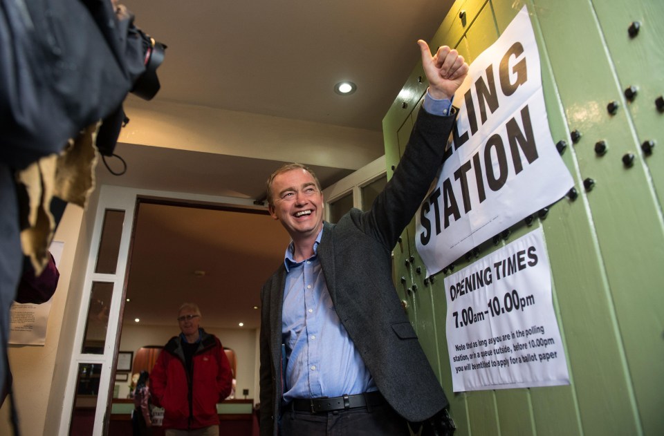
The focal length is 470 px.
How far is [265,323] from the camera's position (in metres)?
1.76

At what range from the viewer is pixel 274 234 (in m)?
4.97

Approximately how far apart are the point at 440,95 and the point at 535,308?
628 mm

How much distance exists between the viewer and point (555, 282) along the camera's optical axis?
0.93 meters

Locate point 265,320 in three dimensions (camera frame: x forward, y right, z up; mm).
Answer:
(1767, -252, -390)

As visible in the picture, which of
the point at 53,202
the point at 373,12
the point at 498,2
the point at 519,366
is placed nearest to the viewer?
the point at 53,202

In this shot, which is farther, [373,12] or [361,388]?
[373,12]

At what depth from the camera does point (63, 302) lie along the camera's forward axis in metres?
2.43

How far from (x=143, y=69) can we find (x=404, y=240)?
4.01 feet

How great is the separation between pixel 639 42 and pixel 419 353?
2.97ft

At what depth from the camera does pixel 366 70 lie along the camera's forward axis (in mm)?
2523

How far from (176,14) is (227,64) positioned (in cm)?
39

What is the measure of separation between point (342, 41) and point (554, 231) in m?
1.68

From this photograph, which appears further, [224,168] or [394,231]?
[224,168]

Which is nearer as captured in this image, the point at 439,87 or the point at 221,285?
the point at 439,87

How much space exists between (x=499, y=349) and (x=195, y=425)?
2673 mm

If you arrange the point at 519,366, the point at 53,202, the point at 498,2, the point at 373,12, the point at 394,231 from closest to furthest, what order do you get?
1. the point at 53,202
2. the point at 519,366
3. the point at 498,2
4. the point at 394,231
5. the point at 373,12

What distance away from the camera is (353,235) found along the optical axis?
5.01 feet

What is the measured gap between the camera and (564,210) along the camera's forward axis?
0.91m

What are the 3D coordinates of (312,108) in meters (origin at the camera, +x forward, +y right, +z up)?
(2.87, -0.12, 0.67)

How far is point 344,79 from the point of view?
8.50 ft

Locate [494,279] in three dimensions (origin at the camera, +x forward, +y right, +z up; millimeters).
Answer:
(1120, 391, -148)

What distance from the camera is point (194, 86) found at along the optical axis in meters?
2.63
